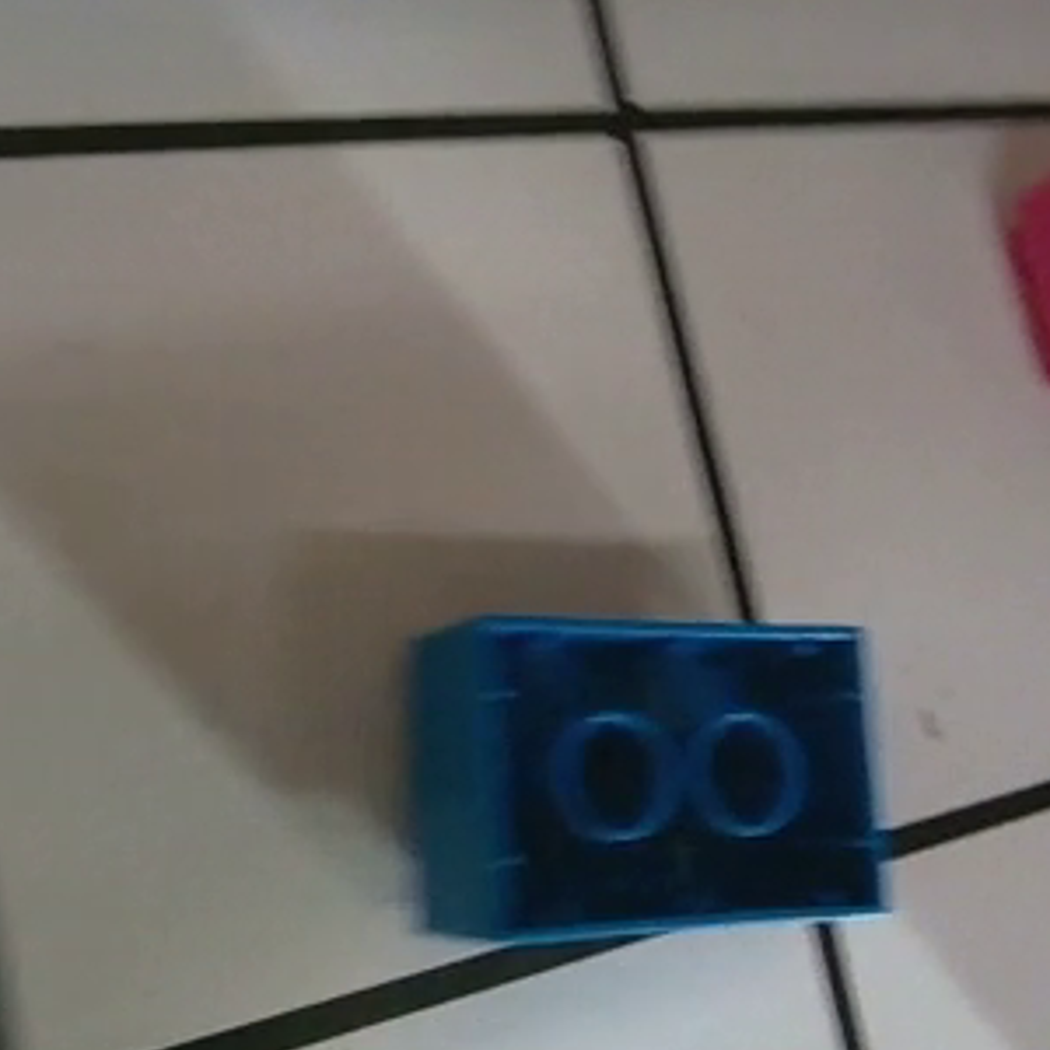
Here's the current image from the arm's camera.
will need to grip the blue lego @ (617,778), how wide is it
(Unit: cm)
About 3.1 cm.
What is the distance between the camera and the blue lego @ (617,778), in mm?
About 142 mm.
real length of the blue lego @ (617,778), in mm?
About 50 mm.
